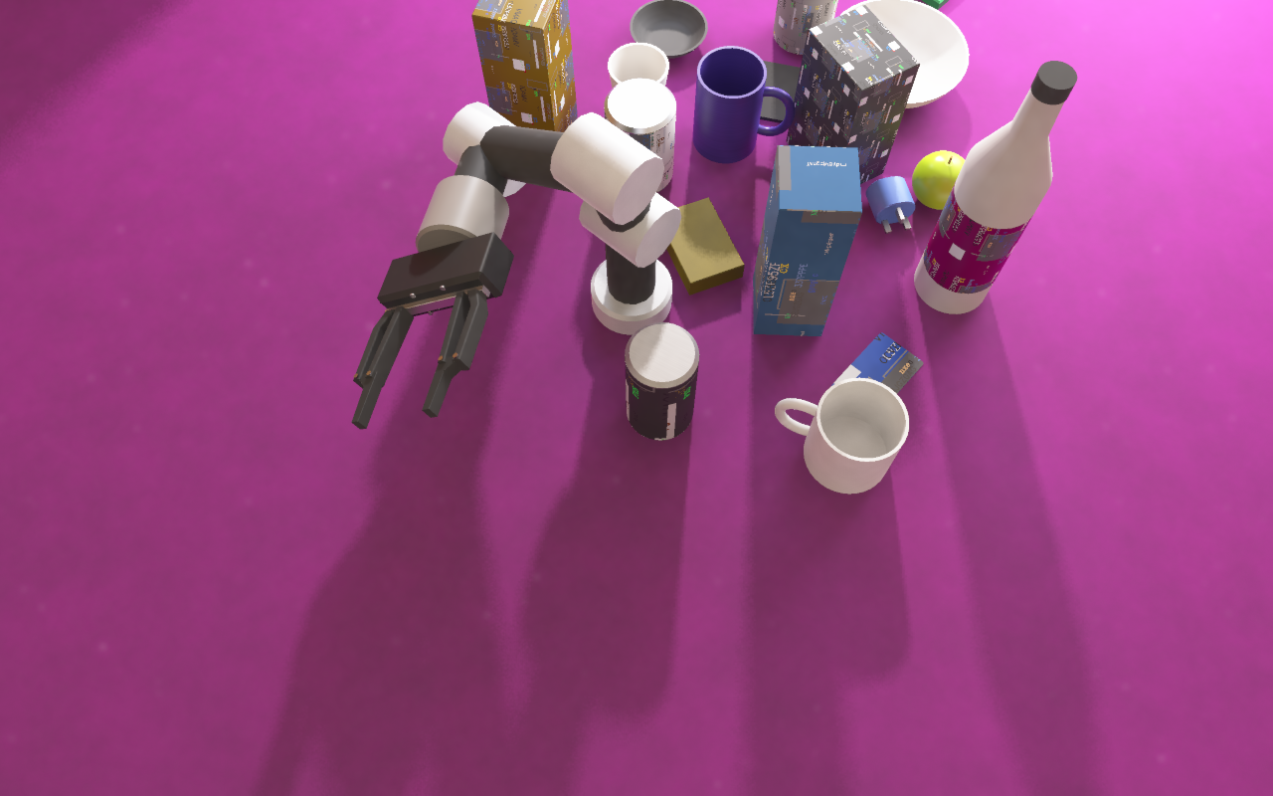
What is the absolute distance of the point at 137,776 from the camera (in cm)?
83.9

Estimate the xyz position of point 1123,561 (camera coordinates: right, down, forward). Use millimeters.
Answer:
(448, 151, 916)

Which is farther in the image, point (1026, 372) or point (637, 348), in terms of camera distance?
point (1026, 372)

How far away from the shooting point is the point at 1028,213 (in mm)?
884

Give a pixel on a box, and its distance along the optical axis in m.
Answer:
(527, 61), 0.984 m

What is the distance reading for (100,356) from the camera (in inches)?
39.94

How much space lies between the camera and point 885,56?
38.02 inches

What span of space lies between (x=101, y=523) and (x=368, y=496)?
0.819 ft

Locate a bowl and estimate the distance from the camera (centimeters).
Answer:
[669,26], 120.5 centimeters

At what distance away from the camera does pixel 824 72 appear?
99.0 centimetres

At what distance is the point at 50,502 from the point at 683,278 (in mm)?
654

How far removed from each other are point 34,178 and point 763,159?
81.8cm

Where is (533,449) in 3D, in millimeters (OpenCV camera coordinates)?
(-100, 50, 968)

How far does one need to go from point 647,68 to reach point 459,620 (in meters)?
0.630

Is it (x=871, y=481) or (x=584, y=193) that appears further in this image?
(x=871, y=481)

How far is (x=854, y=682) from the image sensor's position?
2.853 ft

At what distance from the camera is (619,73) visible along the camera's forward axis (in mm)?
1104

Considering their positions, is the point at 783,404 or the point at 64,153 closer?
the point at 783,404

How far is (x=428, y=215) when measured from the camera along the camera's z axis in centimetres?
88.3
